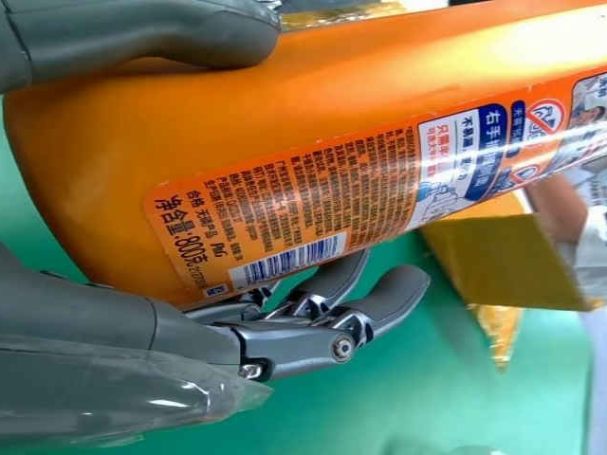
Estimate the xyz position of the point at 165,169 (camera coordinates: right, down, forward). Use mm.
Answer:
(-28, -12, 83)

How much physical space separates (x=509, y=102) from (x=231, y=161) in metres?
0.071

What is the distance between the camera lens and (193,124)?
0.086m

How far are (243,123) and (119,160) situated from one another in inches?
1.04

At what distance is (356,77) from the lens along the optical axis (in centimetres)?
9.2

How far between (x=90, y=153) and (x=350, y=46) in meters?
0.062

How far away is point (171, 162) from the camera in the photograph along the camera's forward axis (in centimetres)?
8.3

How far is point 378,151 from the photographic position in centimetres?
9.5

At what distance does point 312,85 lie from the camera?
91 millimetres

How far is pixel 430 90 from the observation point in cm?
9.5

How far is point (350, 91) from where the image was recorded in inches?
3.60

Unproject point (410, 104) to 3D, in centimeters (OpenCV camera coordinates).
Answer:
(2.5, -2.8, 9.4)

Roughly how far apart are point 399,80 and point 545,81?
0.041 m

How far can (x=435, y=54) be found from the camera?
9.8 cm

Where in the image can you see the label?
(359, 200)
